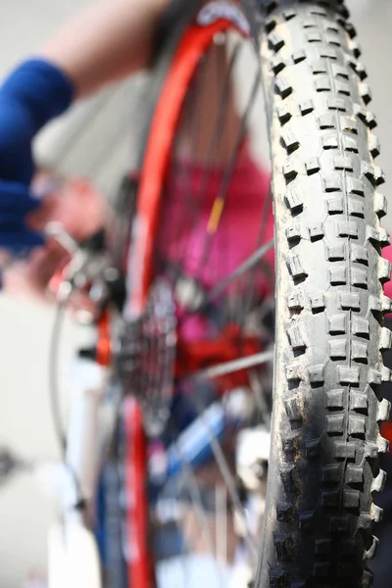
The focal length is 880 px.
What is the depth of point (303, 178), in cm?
47.0
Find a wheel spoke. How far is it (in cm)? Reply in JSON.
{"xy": [226, 480], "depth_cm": 74.7}
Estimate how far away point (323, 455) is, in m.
0.453
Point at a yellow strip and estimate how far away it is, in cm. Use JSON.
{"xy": [216, 216], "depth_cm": 79.4}
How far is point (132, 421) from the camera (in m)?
0.850
